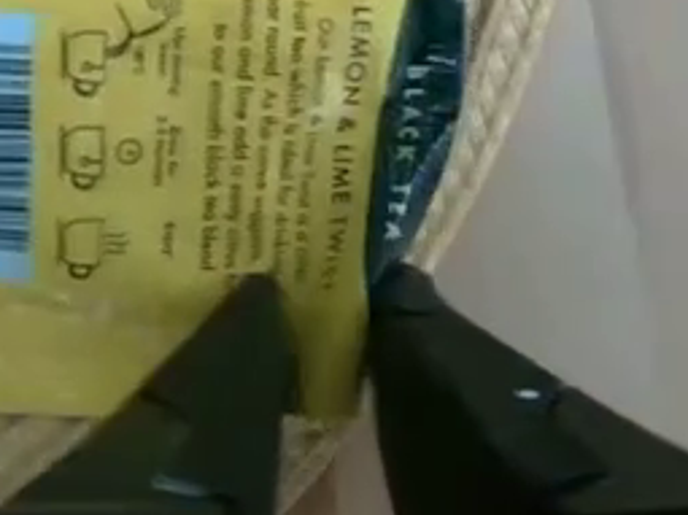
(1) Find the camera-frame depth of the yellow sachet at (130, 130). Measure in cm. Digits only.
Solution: 9.7
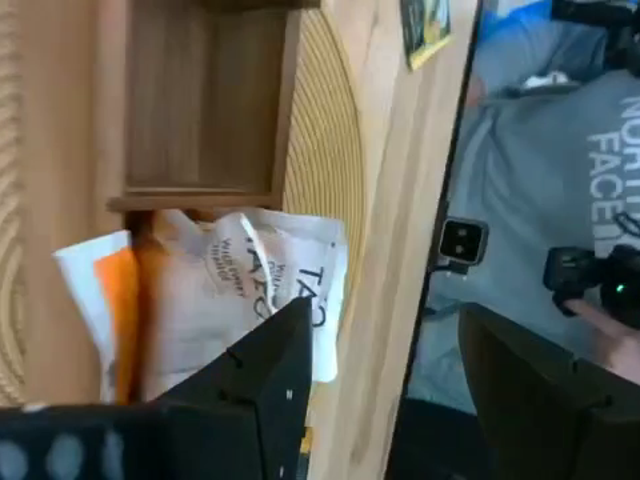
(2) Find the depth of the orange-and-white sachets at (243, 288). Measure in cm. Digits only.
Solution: 16.4
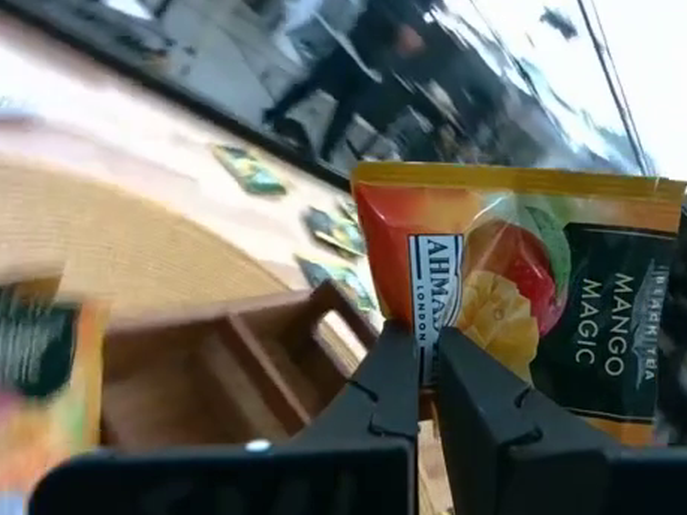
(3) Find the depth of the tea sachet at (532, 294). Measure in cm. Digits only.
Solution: 10.6
